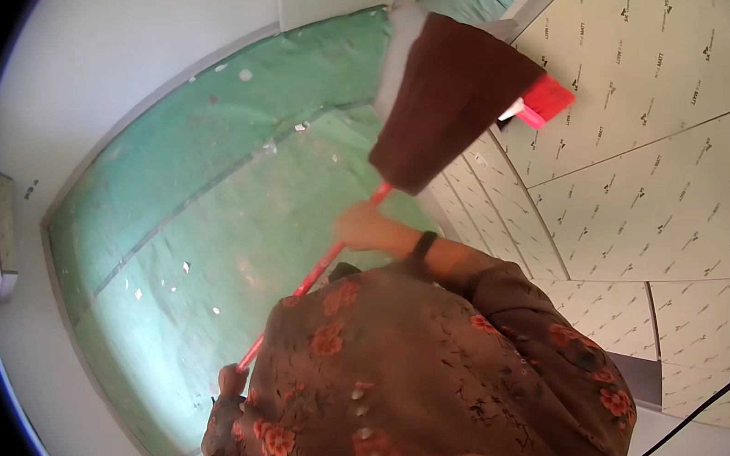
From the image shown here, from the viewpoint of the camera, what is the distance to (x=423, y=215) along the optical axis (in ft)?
4.85

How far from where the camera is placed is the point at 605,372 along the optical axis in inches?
5.19

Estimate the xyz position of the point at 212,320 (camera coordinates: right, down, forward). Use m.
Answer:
(-0.824, 0.479, 1.281)

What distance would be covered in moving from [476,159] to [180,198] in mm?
1477

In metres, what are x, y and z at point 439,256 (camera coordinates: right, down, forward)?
(0.107, 0.041, 0.397)

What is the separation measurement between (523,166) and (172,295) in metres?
1.73

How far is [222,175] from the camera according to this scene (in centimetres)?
132.9

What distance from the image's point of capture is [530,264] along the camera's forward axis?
938 mm

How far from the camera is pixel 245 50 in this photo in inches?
54.55

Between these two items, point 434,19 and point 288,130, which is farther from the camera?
point 288,130

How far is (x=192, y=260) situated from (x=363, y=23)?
1747 millimetres

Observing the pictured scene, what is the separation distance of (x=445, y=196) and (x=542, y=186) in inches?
23.90

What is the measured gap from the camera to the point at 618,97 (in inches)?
13.86

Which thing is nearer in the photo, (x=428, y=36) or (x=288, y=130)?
(x=428, y=36)

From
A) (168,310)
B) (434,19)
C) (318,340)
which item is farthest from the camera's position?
(168,310)

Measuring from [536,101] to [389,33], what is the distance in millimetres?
1554

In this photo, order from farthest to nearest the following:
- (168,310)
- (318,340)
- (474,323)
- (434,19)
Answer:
(168,310) > (434,19) > (318,340) > (474,323)

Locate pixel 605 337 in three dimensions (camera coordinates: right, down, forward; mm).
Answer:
(858, 413, 692)

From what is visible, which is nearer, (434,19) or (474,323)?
(474,323)

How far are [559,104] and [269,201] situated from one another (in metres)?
1.29

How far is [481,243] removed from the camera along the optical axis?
1.21 meters

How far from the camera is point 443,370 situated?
19.1 cm

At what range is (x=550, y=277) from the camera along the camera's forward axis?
0.86m
